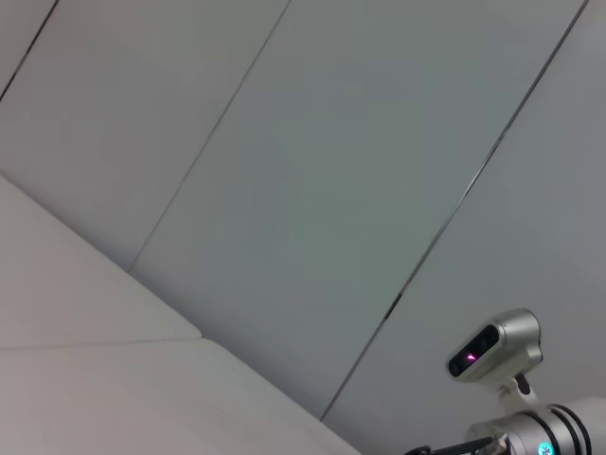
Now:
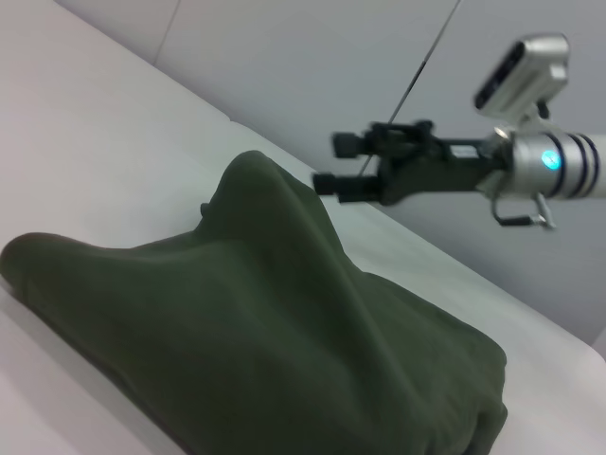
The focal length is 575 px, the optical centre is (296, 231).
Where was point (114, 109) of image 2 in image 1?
[81, 346]
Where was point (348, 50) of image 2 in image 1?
[326, 276]
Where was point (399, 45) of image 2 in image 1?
[375, 277]
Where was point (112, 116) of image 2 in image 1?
[78, 356]
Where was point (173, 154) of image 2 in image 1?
[140, 403]
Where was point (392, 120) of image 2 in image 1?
[368, 349]
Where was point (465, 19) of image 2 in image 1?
[439, 259]
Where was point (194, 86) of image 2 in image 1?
[167, 297]
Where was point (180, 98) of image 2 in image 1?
[152, 316]
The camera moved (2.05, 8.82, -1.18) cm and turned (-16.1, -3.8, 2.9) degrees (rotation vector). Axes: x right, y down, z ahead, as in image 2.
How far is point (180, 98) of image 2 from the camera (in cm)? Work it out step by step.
Same point in image 1: (152, 316)
Lens distortion: small
Without the rotation = (152, 316) rotated by (16.1, 3.8, -2.9) degrees = (193, 159)
Disparity in y = 159 - 98 = 61 px
Pixels from centre = 159 - 231 = -72 px
Depth = (focal length * move down - pixels from centre * move ahead) / disparity = (575 * 8.82 - (-72) * (-1.18)) / 61 = (5071.5 - 84.96) / 61 = 4986.54 / 61 = 81.7 cm
